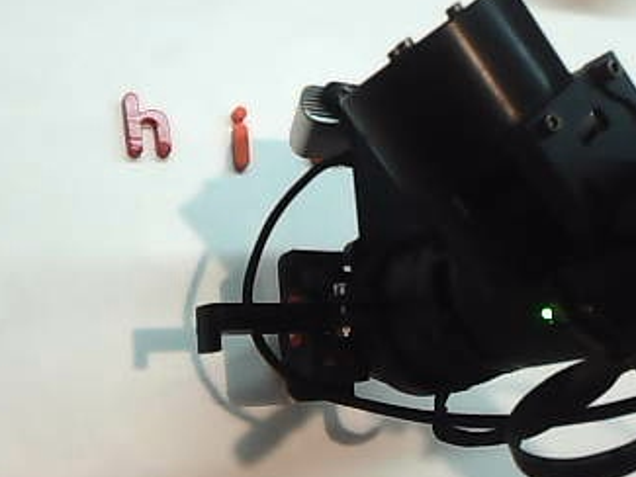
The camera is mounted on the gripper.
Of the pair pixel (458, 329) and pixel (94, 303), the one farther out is pixel (94, 303).
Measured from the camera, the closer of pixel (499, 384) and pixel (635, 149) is pixel (635, 149).
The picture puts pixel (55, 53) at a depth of 43.5 cm.
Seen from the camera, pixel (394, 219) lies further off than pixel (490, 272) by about 8.3 cm.
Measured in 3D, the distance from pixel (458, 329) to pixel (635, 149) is 8.6 cm.
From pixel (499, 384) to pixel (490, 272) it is 23.2 cm.
